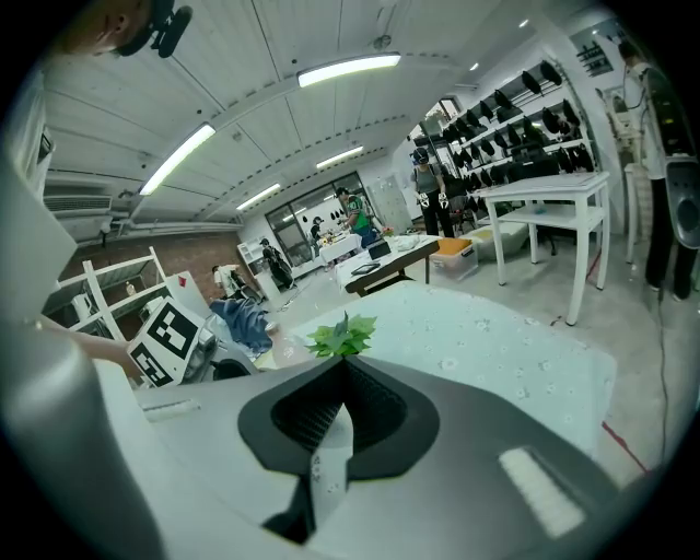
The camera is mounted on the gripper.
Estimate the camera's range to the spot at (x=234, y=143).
182.4 centimetres
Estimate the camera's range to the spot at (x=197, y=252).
305.0 centimetres
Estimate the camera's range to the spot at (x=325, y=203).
428.5 centimetres
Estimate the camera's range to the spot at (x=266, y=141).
217.6 centimetres
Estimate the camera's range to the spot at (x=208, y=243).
348.2 centimetres
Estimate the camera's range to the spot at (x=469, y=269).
148.5 centimetres
